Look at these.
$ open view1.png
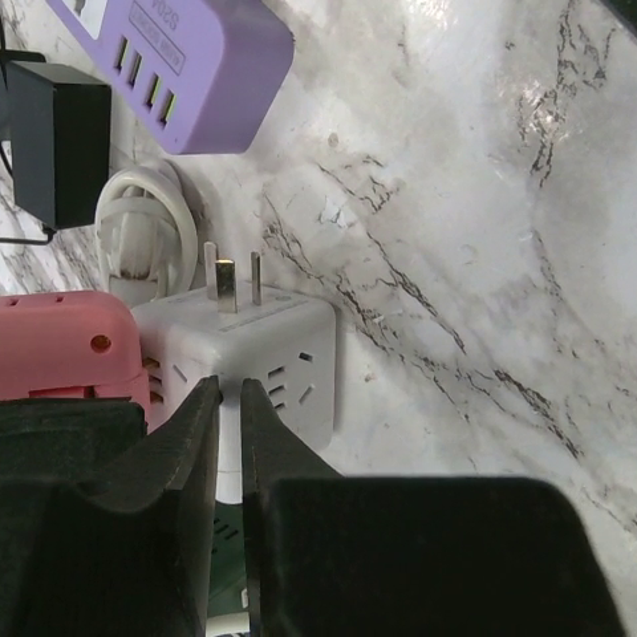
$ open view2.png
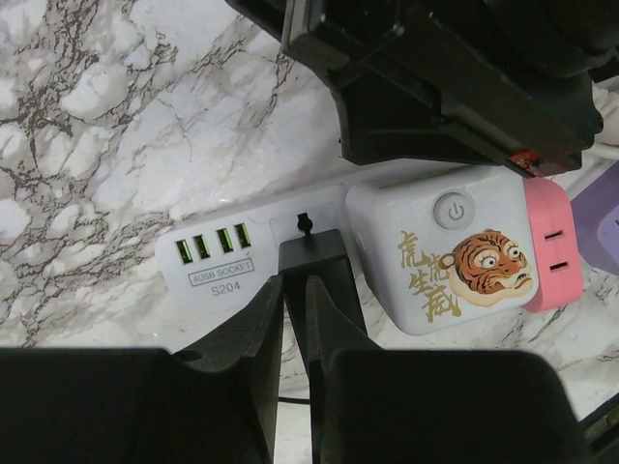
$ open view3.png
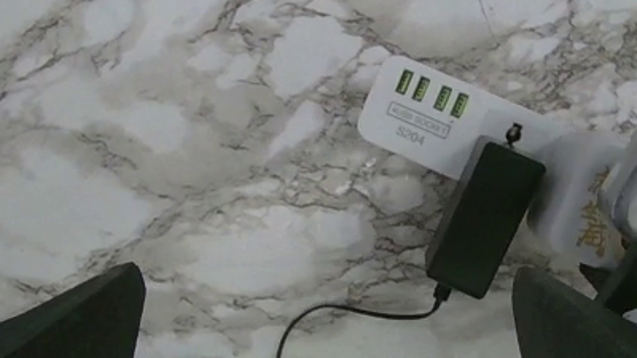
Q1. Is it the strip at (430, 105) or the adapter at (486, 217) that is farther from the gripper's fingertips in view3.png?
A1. the strip

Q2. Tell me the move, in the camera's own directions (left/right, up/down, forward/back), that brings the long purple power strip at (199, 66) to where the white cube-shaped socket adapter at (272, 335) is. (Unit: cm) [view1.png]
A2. right 2 cm, then down 8 cm, then forward 0 cm

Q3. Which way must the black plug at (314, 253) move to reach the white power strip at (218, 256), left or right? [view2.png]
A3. left

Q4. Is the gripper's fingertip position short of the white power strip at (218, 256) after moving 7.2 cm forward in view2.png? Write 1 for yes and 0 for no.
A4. 0

